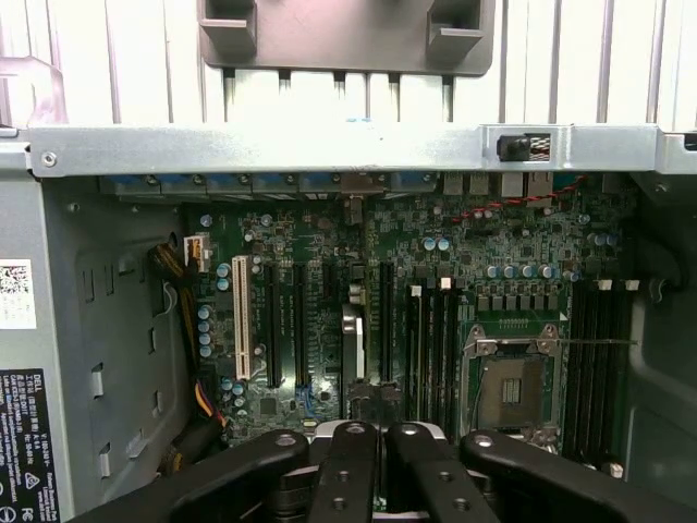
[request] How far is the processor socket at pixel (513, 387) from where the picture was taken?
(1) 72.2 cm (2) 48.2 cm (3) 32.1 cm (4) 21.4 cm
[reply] 3
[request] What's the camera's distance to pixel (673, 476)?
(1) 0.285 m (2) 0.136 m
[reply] 1
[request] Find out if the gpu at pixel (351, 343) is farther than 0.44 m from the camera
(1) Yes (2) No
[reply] 2
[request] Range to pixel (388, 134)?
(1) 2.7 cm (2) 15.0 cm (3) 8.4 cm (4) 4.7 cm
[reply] 2
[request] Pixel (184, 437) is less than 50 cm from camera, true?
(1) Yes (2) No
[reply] 1
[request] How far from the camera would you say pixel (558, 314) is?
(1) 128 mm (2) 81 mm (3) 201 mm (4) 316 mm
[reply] 4
